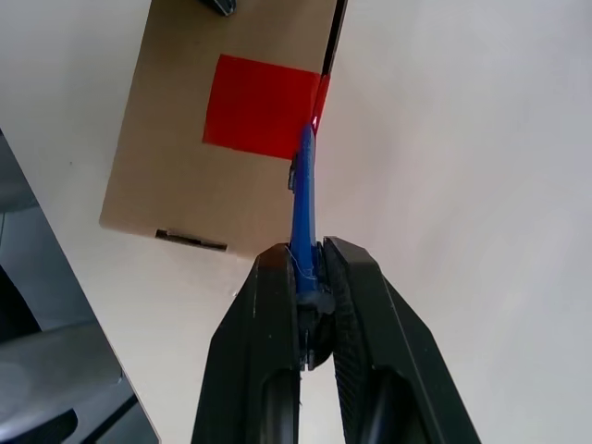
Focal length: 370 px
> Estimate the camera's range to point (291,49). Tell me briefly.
13.6 centimetres.
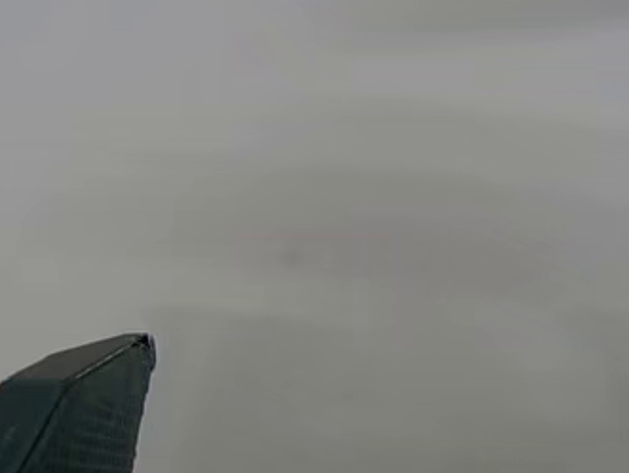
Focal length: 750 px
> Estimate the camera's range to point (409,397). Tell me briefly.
11.8 centimetres.
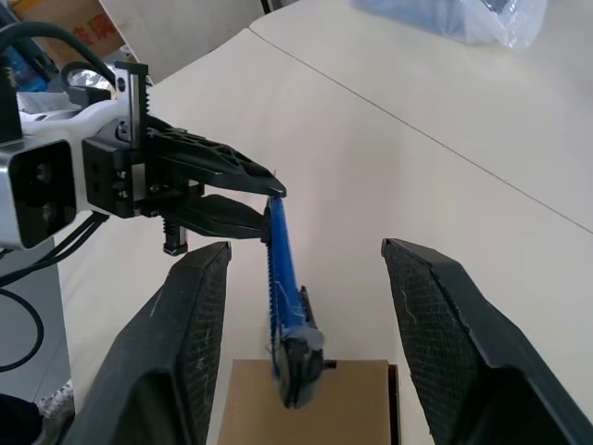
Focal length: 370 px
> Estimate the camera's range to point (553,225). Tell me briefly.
26.3 centimetres.
